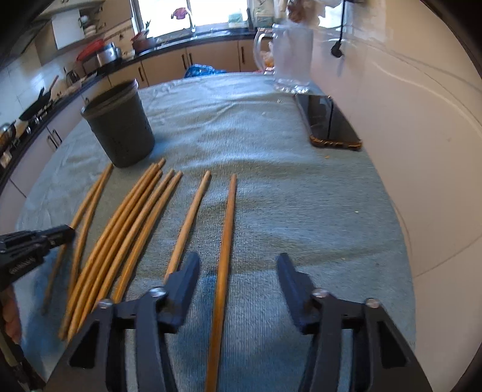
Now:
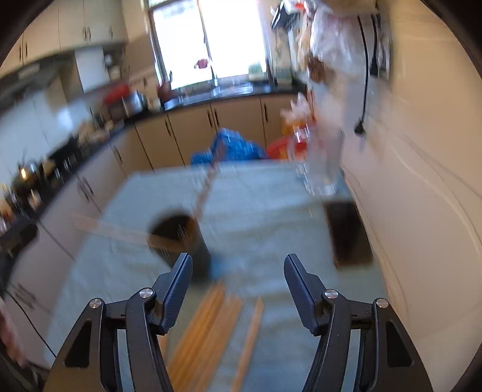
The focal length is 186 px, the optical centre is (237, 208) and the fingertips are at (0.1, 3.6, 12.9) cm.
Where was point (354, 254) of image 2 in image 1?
[335, 135]
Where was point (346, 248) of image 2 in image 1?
[324, 129]
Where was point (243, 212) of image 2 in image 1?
[200, 104]
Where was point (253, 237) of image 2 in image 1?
[208, 120]
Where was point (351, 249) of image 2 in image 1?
[331, 130]
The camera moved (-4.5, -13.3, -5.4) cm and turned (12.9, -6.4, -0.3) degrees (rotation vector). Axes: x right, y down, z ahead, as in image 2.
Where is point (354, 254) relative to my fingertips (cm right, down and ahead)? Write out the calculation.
In image 1: (335, 135)
Lens distortion: too large to triangulate
Depth ≈ 27.2 cm
Right of the camera ≈ 20.6 cm
Down from the camera ≈ 8.2 cm
Offset = (right, down, depth) - fingertips = (20.6, 8.2, 27.2) - (0.1, 3.6, 12.9) = (20.5, 4.6, 14.3) cm
If I closed now, would that point be between the fingertips? no
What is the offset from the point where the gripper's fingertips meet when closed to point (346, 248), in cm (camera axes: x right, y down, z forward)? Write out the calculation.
In image 1: (324, 129)
Lens distortion: too large to triangulate
Depth ≈ 28.4 cm
Right of the camera ≈ 19.5 cm
Down from the camera ≈ 7.2 cm
Offset = (right, down, depth) - fingertips = (19.5, 7.2, 28.4) - (0.1, 3.6, 12.9) = (19.4, 3.6, 15.5) cm
If I closed now, would that point be between the fingertips? no
